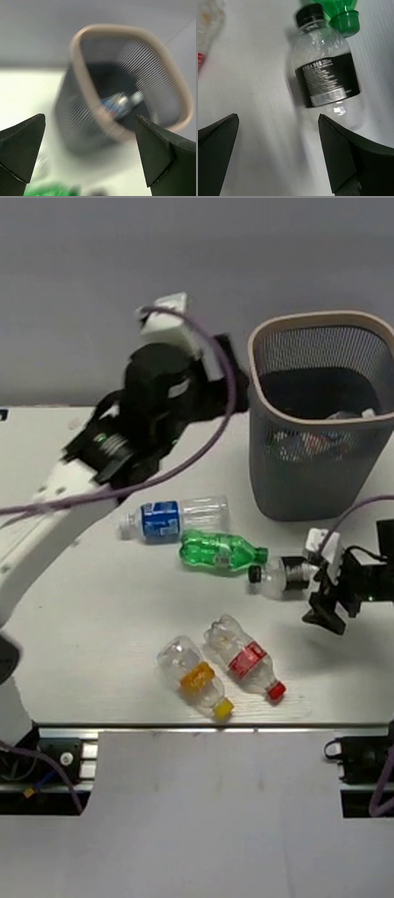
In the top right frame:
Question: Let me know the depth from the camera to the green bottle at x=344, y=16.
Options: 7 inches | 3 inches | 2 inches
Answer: 7 inches

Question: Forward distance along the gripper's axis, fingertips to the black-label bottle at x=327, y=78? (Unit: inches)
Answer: 1 inch

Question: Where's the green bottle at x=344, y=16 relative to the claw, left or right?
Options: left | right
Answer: right

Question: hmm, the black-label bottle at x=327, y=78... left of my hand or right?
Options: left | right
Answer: right

